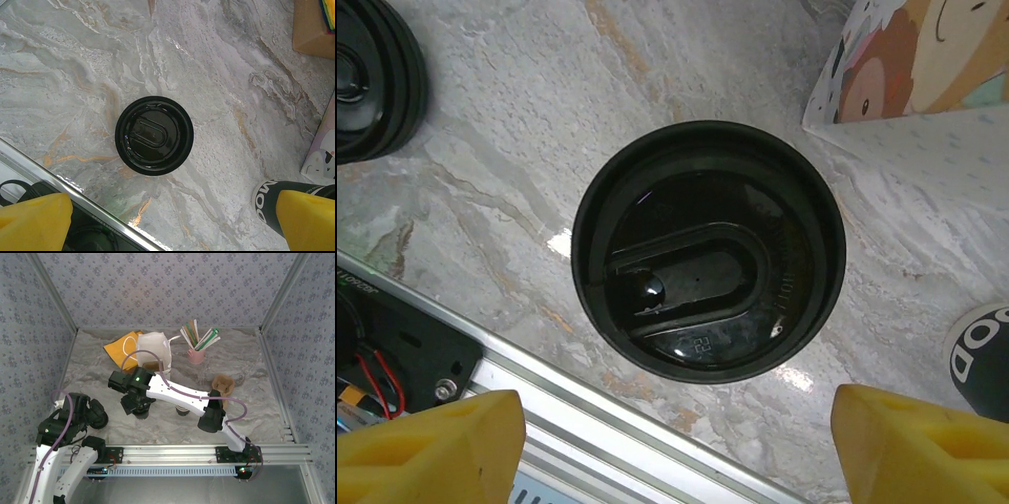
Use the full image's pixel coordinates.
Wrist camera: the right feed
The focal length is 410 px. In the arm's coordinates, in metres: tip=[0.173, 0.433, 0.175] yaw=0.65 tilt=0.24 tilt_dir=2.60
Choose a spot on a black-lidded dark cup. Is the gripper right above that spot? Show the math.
Black-lidded dark cup: pixel (709, 244)
Where the gripper would land: (688, 342)
Gap right in the image ≈ 0.006 m
Gap up in the image ≈ 0.032 m
Image right, in the arm's axes = (cos(yaw), sin(yaw)) = (cos(0.65), sin(0.65)) = (0.796, 0.605)
Image up, in the arm's axes = (-sin(yaw), cos(yaw)) = (-0.605, 0.796)
Move = gap right * image right + gap up * image up = 0.006 * (0.796, 0.605) + 0.032 * (-0.605, 0.796) = (-0.015, 0.029) m
Target = tip + move = (0.173, 0.433) + (-0.015, 0.029) = (0.158, 0.462) m
Distance to move = sqrt((-0.015)^2 + 0.029^2) = 0.033 m
Lined up (within 0.02 m)? 0.033 >= 0.02, so no
